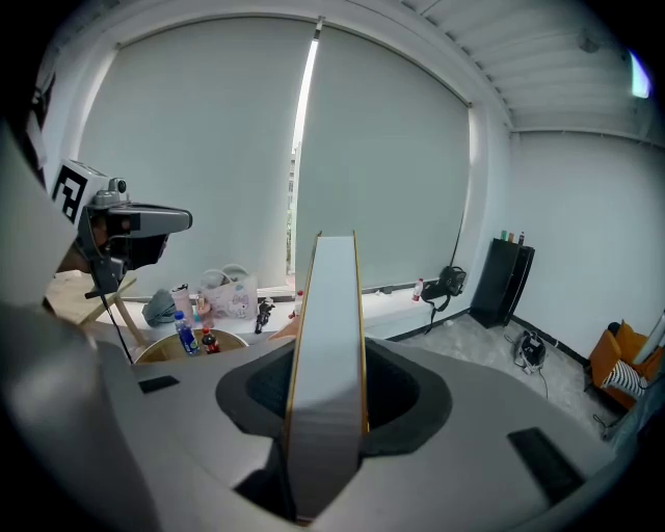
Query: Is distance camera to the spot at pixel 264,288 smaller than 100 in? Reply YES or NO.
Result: YES
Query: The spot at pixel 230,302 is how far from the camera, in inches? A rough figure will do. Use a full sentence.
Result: In this image, the depth of the spot at pixel 230,302 is roughly 31 in.
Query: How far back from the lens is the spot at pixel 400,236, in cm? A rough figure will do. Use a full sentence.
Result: From where the picture was taken, the spot at pixel 400,236 is about 118 cm away.
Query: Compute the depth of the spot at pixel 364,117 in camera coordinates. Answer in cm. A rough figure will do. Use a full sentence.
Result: The spot at pixel 364,117 lies at roughly 79 cm from the camera.
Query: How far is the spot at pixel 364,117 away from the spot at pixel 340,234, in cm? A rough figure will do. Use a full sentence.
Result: Taking depth into account, the spot at pixel 364,117 and the spot at pixel 340,234 are 79 cm apart.
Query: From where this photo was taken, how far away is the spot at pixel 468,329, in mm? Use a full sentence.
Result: The spot at pixel 468,329 appears at a camera distance of 1416 mm.
